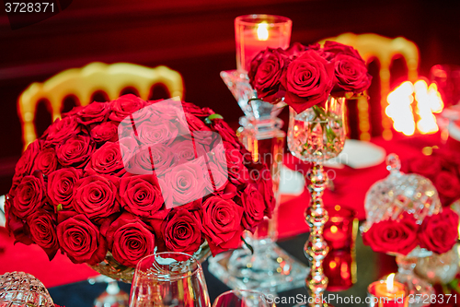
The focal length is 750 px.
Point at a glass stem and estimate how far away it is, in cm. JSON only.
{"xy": [316, 233], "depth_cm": 102.0}
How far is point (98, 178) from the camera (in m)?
0.87
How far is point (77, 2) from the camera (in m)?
2.11
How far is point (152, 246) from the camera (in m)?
0.85
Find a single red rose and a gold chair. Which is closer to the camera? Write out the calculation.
Single red rose: pixel (307, 80), depth ~ 92.2 cm
Gold chair: pixel (89, 86), depth ~ 174.3 cm
Compare the depths: 92.2 < 174.3
Closer to the camera: single red rose
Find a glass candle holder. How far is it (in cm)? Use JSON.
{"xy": [259, 36], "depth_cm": 110.4}
